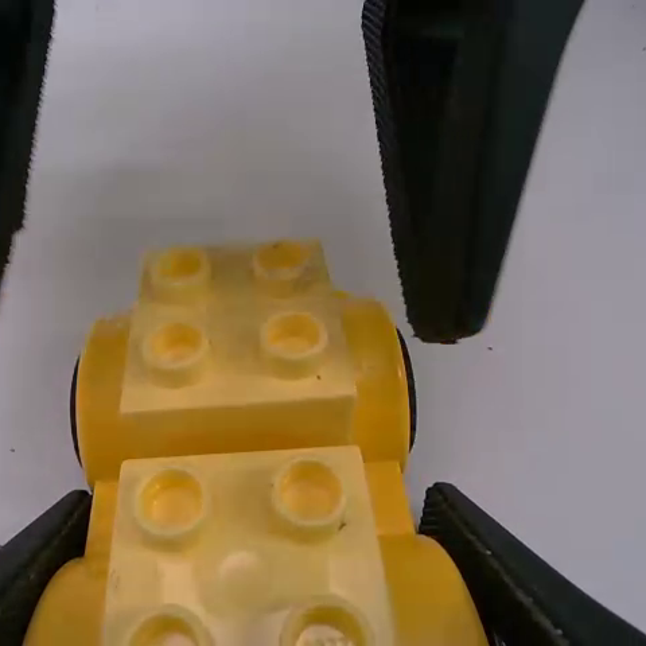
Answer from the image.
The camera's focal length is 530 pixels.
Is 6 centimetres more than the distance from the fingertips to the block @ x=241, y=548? Yes.
